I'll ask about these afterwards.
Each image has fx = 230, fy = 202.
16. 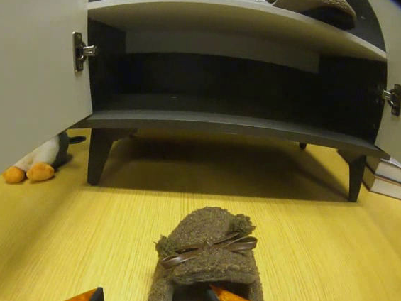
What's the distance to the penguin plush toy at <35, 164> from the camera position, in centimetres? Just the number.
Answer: 34.7
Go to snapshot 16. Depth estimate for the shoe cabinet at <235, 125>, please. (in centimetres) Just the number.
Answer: 30.4
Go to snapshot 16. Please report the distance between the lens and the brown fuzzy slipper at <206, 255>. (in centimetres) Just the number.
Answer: 14.1
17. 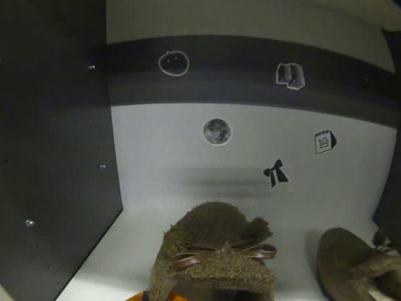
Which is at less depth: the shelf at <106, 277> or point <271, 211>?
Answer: shelf at <106, 277>
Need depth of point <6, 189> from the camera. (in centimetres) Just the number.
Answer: 12.6
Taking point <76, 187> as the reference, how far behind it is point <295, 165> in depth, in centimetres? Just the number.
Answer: 9.8
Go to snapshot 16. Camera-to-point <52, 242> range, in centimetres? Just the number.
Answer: 22.1
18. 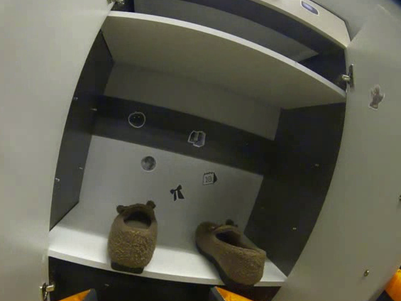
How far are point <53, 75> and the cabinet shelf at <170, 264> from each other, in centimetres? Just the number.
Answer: 38.8
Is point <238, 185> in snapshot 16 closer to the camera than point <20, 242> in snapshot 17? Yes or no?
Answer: no
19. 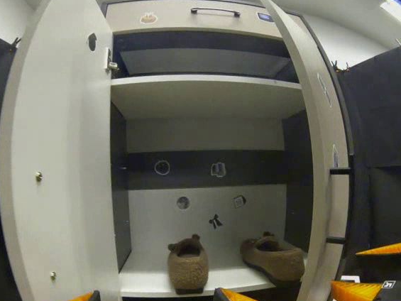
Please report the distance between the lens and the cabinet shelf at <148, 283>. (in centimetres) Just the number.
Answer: 38.3
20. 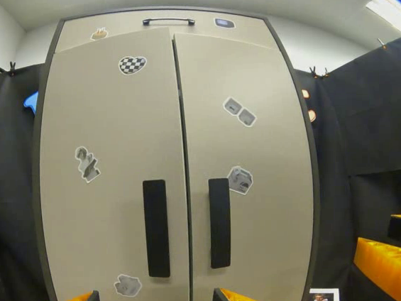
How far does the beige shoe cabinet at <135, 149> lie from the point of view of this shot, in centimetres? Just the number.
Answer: 32.7
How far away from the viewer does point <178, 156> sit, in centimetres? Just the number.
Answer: 33.4
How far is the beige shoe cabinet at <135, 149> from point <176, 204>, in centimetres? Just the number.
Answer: 11.1
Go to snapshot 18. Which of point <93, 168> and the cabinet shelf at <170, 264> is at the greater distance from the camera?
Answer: point <93, 168>
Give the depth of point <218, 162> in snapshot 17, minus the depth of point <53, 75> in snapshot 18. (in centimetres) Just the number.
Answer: 13.9
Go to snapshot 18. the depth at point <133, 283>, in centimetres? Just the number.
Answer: 48.8
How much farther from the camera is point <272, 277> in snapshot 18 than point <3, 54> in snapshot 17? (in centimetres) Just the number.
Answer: 27.2
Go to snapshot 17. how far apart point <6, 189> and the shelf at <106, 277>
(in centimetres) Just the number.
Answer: 17.5
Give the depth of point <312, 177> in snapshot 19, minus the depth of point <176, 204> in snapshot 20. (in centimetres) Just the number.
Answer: 25.5
